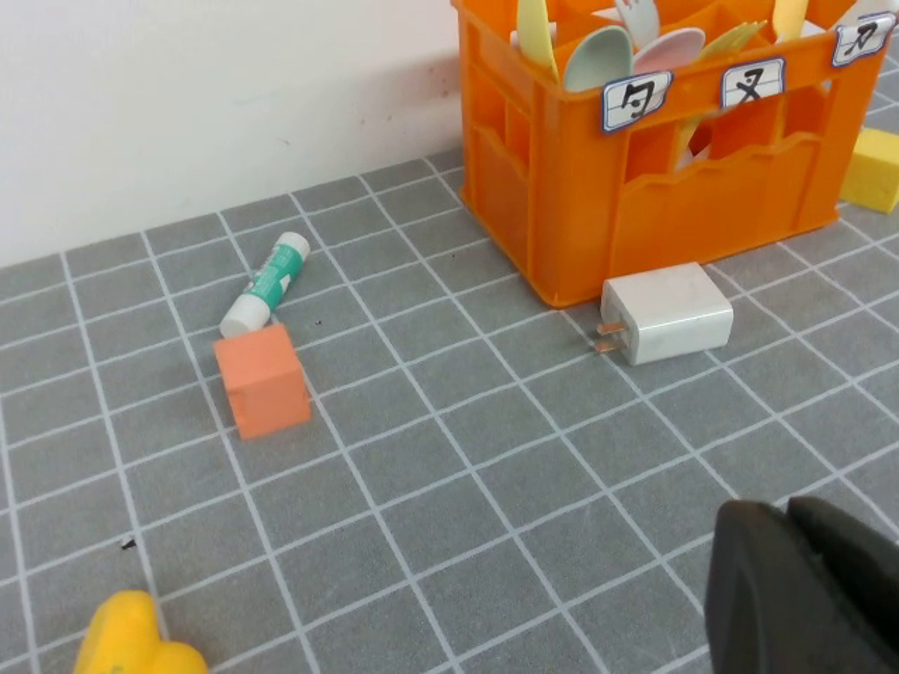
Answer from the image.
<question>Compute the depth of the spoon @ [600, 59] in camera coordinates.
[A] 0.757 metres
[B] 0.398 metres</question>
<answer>[B]</answer>
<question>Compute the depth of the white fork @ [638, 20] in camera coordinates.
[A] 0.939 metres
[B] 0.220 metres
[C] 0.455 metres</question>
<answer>[C]</answer>
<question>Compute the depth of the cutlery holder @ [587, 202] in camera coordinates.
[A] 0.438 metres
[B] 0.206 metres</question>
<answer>[A]</answer>
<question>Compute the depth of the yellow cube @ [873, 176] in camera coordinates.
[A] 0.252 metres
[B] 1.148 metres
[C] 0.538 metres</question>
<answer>[C]</answer>
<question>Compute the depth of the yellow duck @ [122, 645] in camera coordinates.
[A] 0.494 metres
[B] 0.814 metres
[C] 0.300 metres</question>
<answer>[C]</answer>
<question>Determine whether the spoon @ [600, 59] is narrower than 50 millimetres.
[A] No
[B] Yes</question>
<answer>[B]</answer>
